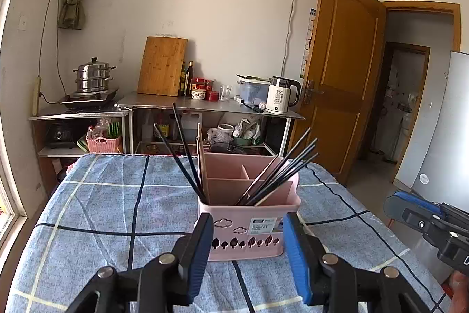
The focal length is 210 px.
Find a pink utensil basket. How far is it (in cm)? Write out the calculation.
Location: (245, 231)
Edges: (197, 206), (298, 208)
Apparent span = √((298 - 197)² + (208 - 206)²) = 101 px
True span ≈ 14.0 cm
Depth = focal length × true span / apparent span = 210 × 14.0 / 101 = 29.1 cm
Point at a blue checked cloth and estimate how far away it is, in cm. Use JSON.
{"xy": [84, 228], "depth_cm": 28.2}
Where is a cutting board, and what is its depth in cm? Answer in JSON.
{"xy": [162, 58], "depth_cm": 130.9}
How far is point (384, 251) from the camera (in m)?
0.351
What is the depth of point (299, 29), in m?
1.534
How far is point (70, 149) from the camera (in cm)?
101.9
